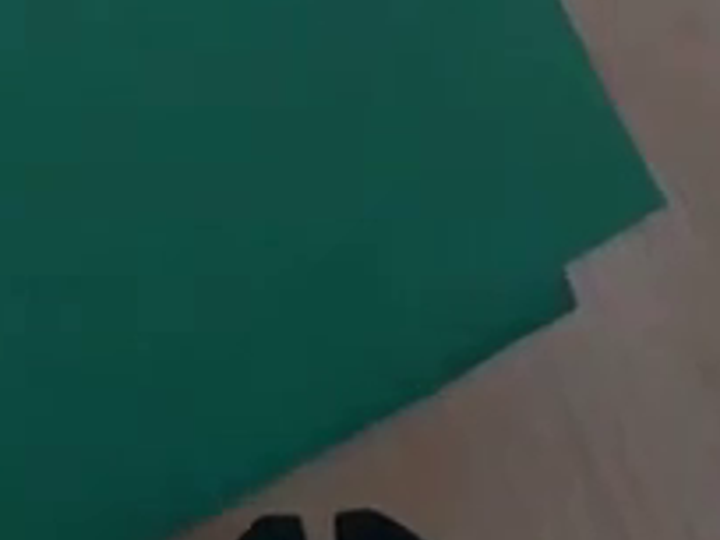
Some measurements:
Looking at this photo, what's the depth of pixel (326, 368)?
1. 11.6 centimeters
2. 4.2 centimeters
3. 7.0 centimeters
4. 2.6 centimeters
1. 11.6 centimeters
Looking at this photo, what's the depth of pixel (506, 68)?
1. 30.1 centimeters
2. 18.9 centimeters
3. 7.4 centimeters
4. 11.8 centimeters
4. 11.8 centimeters
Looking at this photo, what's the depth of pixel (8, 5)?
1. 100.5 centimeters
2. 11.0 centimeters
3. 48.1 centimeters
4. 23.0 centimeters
2. 11.0 centimeters
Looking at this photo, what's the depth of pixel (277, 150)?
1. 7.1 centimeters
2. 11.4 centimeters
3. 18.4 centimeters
2. 11.4 centimeters
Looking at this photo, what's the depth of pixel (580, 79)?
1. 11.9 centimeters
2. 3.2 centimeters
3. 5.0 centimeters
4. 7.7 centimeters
1. 11.9 centimeters
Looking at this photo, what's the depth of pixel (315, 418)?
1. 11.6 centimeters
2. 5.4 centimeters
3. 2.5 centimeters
1. 11.6 centimeters
